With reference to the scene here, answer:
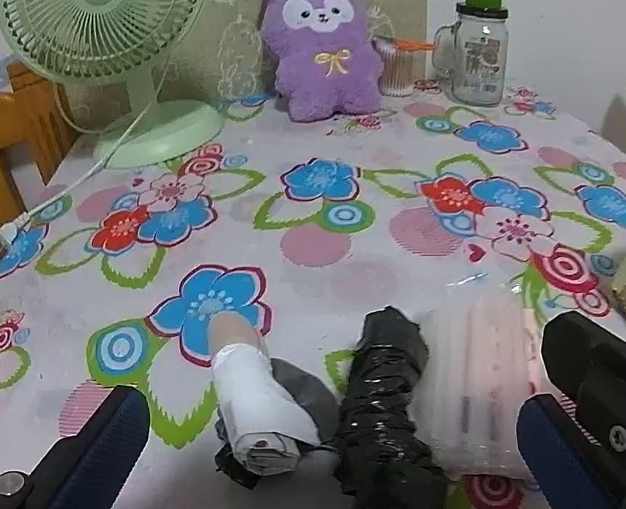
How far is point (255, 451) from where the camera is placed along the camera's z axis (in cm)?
14.7

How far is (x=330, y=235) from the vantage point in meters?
0.344

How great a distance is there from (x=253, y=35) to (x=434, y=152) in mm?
328

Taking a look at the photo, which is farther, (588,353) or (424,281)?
(424,281)

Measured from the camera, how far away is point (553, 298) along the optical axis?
0.271 metres

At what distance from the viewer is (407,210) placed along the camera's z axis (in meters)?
0.363

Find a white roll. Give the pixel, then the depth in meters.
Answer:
(258, 406), 0.162 meters

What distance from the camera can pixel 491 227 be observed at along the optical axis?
0.339 m

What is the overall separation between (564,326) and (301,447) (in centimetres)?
11.2

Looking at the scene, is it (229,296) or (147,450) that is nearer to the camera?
(147,450)

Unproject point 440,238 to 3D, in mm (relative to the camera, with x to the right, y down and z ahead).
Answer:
(98, -12, 331)

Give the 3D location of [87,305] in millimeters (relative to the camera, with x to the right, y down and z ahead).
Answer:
(-168, 37, 298)

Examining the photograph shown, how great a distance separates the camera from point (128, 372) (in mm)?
250

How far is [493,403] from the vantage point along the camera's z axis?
180 millimetres

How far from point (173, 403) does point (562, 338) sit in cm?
20.6

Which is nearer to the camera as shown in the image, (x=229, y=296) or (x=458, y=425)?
(x=458, y=425)

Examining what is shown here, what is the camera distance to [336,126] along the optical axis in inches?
20.13

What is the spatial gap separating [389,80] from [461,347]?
47.2 cm

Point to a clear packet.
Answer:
(478,395)
